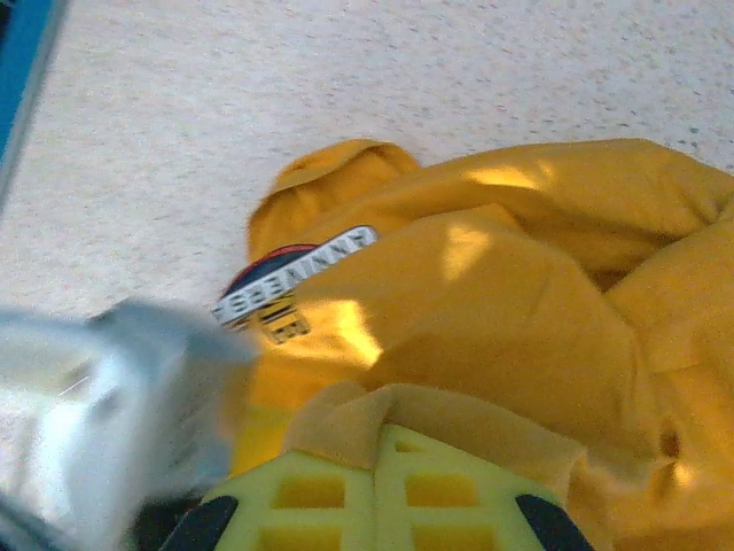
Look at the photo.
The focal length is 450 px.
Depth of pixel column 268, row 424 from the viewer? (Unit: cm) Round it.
21
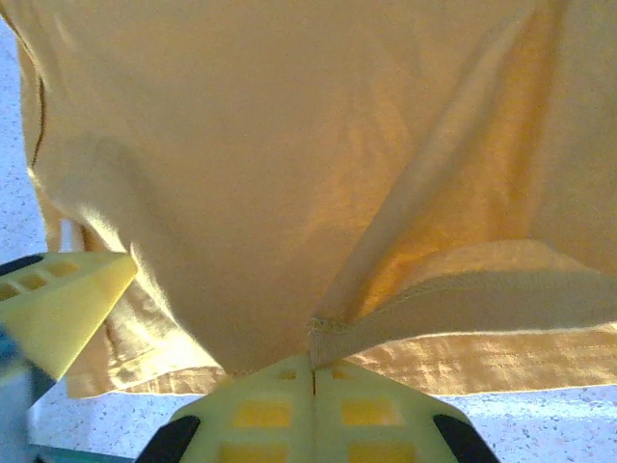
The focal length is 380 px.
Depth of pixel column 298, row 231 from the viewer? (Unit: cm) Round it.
26
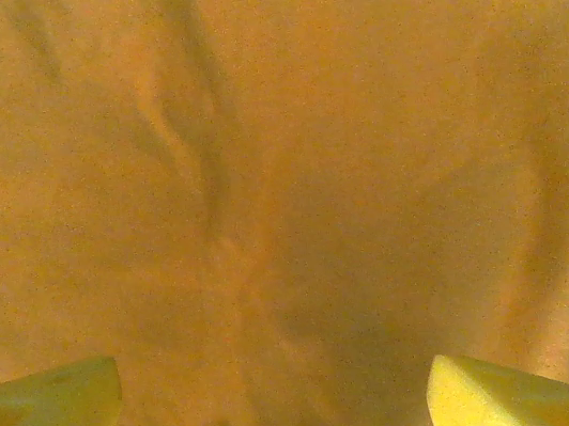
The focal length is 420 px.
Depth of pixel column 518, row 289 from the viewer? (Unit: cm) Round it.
14
